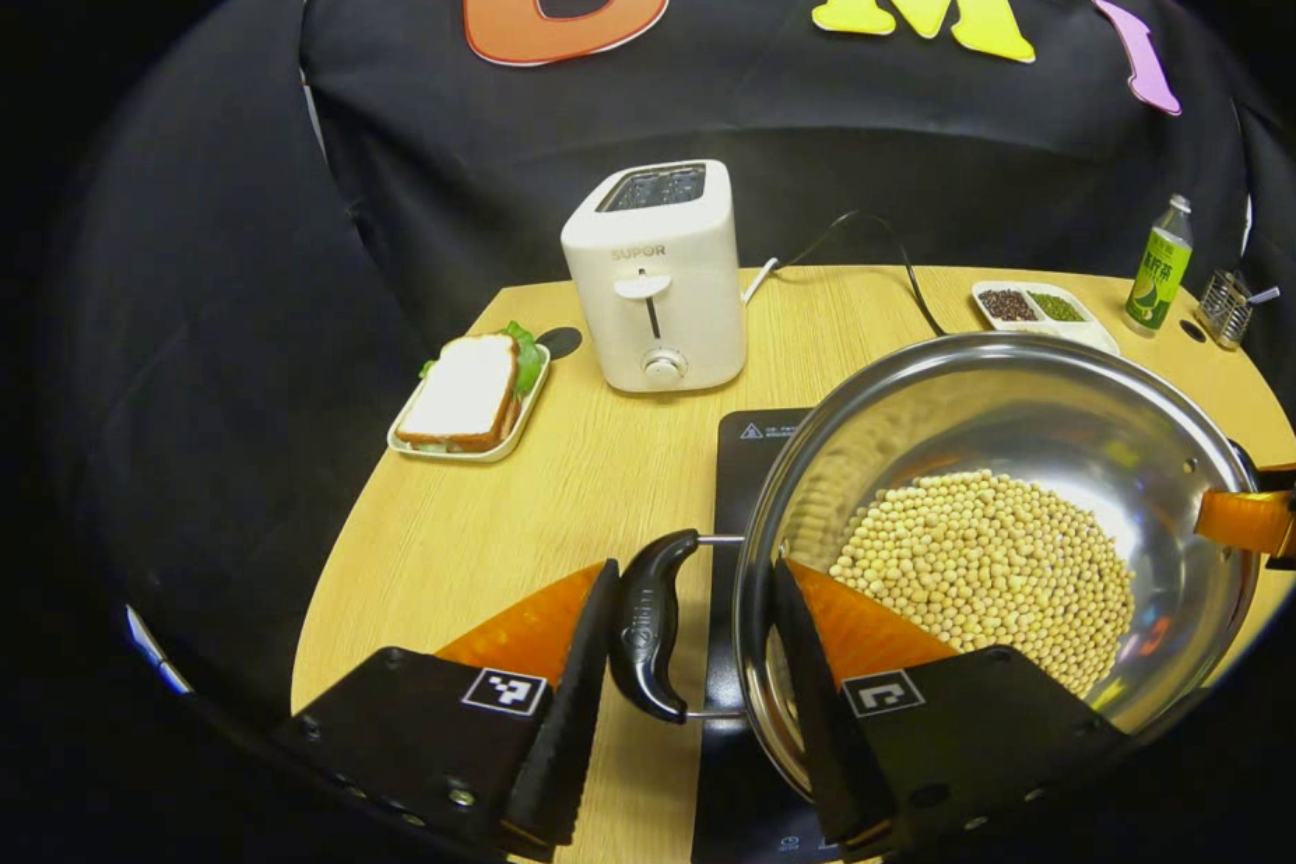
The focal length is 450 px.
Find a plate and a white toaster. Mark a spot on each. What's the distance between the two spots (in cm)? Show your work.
Plate: pixel (467, 457), depth: about 30.0 cm
White toaster: pixel (648, 231), depth: about 25.8 cm
Gap in the image plane: about 22.5 cm
Depth gap = 30.0 - 25.8 = 4.2 cm
Straight-line distance = sqrt(gap in the image plane^2 + depth gap^2) = sqrt(22.5^2 + 4.2^2) = 22.9 cm
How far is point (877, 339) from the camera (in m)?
0.397
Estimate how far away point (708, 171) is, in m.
0.352
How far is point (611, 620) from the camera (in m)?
0.109
